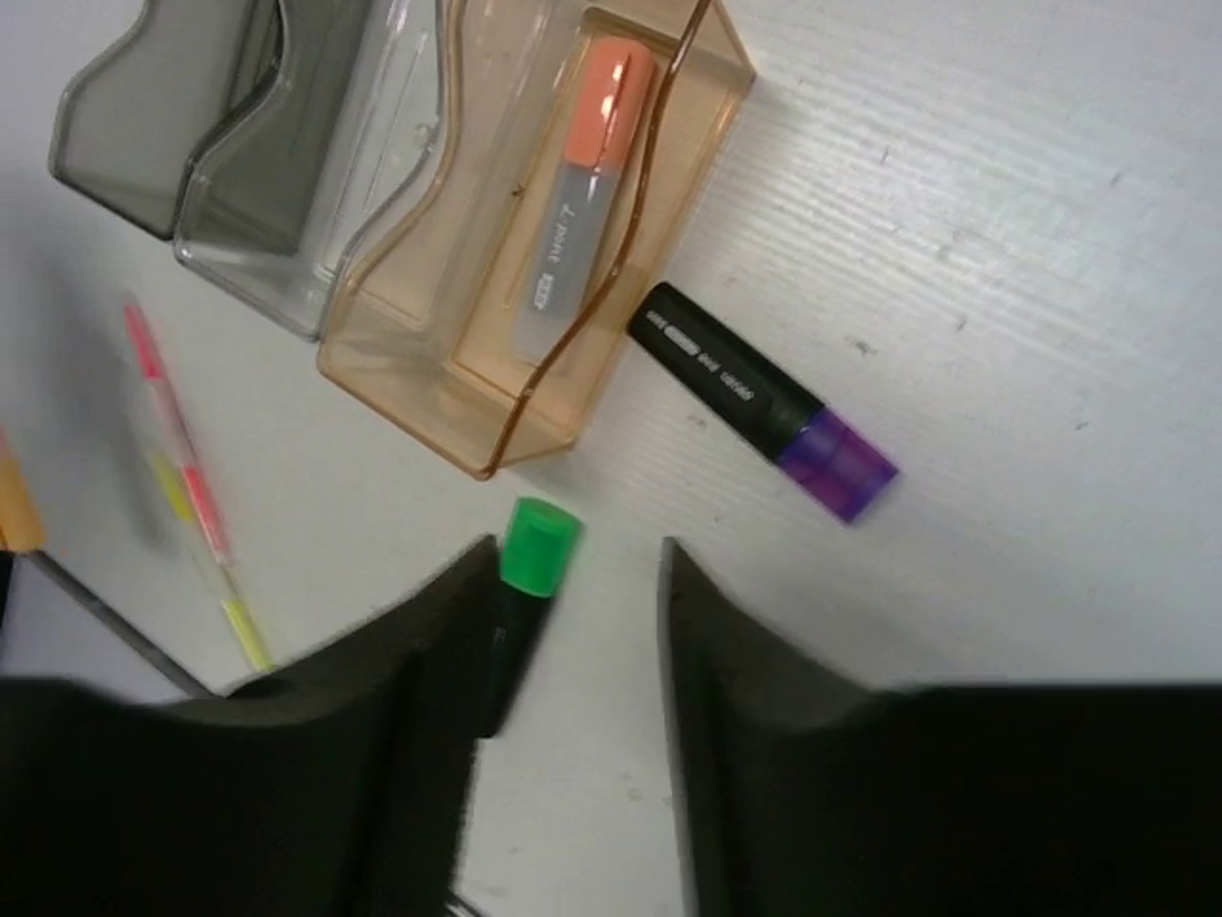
Question: How wide should I open the fingers to get around the purple-capped highlighter at <728, 373> in metres?
Answer: 0.024 metres

Question: Which is nearer to the camera, would you say: the purple-capped highlighter at <728, 373> or the pen at <138, 325>?
Answer: the purple-capped highlighter

Question: Please estimate the real-world length of the purple-capped highlighter at <728, 373>, taking its longest visible dimension. Answer in metres.
Answer: 0.103 metres

Question: Is the purple cap at <829, 459>'s width under 0.01 metres?
Answer: no

